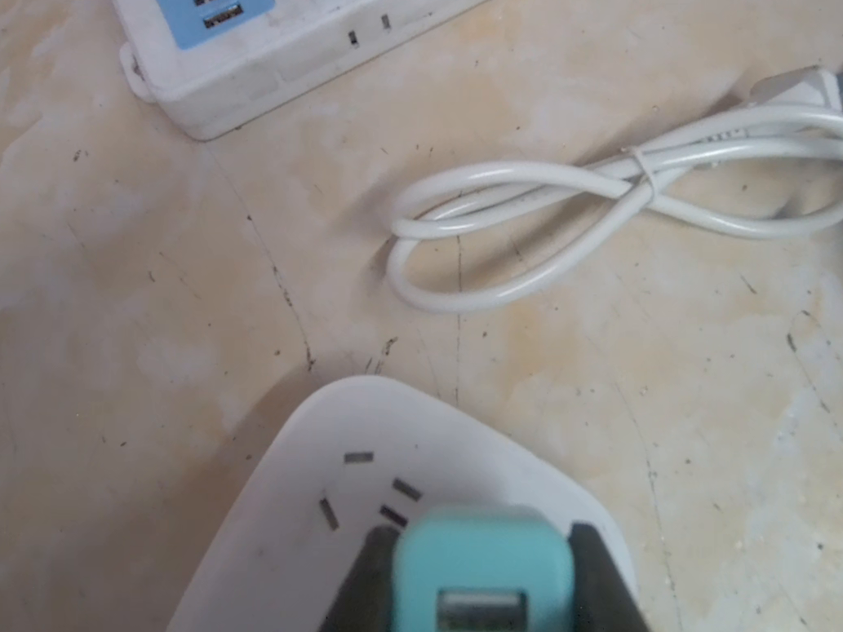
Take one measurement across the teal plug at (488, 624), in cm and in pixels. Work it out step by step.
Physical size ~ 2.4 cm
Edges: (392, 624), (574, 624)
Apparent size = 574 - 392 = 182 px
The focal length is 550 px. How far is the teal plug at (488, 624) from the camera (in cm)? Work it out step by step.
Depth = focal length * physical size / apparent size = 550 * 2.4 / 182 = 7.3 cm
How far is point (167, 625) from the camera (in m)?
0.153
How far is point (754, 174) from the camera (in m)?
0.193
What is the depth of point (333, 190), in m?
0.195
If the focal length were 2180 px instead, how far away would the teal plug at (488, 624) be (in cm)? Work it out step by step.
Depth = focal length * physical size / apparent size = 2180 * 2.4 / 182 = 28.7 cm
